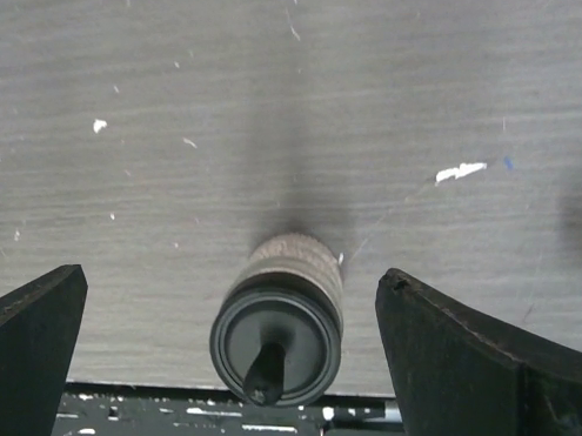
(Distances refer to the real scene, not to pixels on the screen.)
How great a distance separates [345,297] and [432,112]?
12.9 cm

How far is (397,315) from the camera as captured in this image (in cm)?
13.3

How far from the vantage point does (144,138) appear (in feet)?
1.09

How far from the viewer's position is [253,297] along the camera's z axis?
233mm

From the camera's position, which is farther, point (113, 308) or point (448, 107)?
point (113, 308)

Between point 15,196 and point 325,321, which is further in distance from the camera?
point 15,196

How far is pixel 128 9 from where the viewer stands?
0.32m

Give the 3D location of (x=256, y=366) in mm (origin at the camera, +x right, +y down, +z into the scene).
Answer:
(-15, 61, 210)

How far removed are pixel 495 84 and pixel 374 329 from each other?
0.552 ft

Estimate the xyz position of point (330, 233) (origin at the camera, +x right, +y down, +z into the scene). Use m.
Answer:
(0.025, 0.010, 0.334)

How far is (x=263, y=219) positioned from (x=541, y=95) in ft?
0.59

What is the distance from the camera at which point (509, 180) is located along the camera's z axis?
31.9 cm

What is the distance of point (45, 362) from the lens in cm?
11.4

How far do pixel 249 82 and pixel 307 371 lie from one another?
0.18 meters

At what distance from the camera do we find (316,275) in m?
0.26

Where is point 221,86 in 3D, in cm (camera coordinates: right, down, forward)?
(-4.5, -8.4, 32.1)

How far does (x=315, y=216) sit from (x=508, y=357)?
0.25 m

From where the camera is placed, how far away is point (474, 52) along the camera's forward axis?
0.31 meters

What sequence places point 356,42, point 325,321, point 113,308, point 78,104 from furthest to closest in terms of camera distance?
point 113,308
point 78,104
point 356,42
point 325,321

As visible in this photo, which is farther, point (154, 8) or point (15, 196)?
point (15, 196)

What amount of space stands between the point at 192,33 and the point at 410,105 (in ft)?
0.47

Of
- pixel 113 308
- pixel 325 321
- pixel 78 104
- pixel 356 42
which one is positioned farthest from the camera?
pixel 113 308

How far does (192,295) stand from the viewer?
0.35 m
